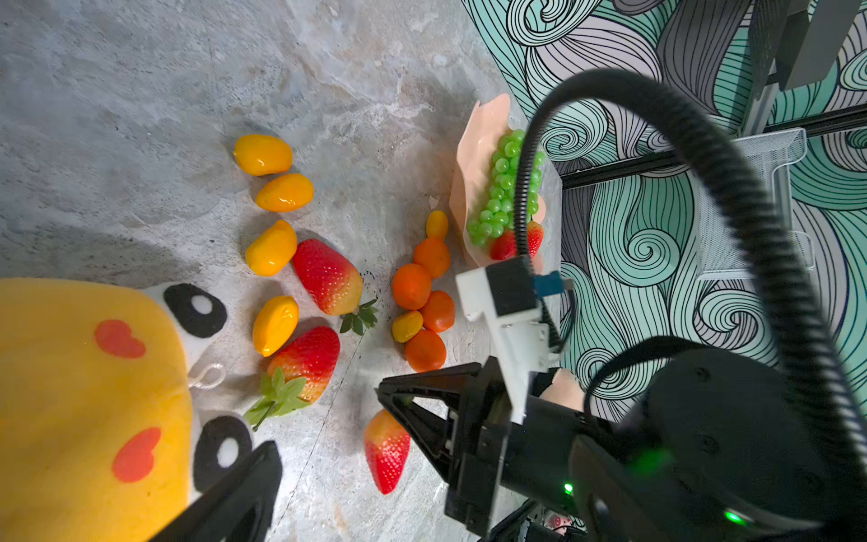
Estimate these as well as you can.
Operator: Is a leftward move in the image the correct choice for getting from the plush doll to the red strawberry seen at <329, 275>?
Robot: No
Operator: Suppose the lens is sharp at the distance of the red strawberry seen at <329, 275>. Is the plush doll blurry from being behind the focus or in front of the focus?
Robot: In front of the focus
Operator: If a function returns true when its first argument is nearer the camera, does `check(the red strawberry seen at <329, 275>, the plush doll)` return true?
Robot: No
Operator: Sweeping the yellow-red strawberry seen at <308, 358> closer to the plush doll: fingers go on which side of the yellow-red strawberry seen at <308, 358>, right or left, in the camera view?
Robot: Right
Operator: Once the picture is rotated 180 degrees, which would have the larger top-origin y pixel value, the plush doll or the red strawberry seen at <329, 275>?
Robot: The red strawberry
